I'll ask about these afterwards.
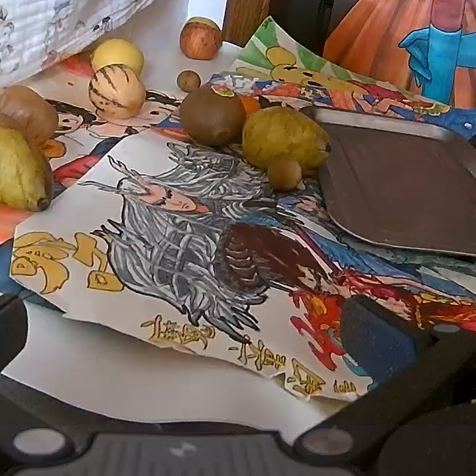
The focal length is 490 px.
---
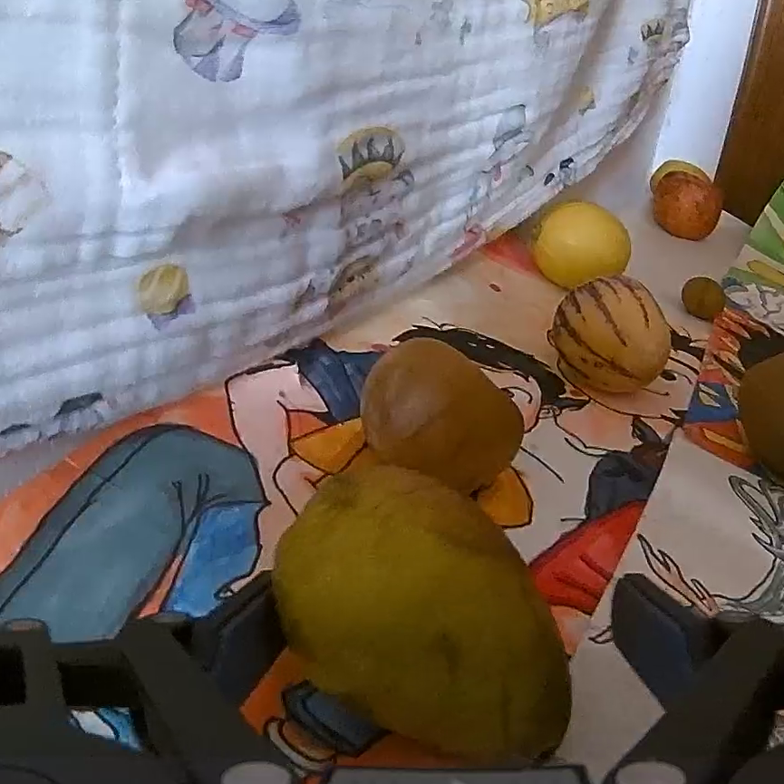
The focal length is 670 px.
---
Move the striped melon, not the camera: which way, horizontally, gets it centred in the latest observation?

Left.

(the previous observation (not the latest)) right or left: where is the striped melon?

Left.

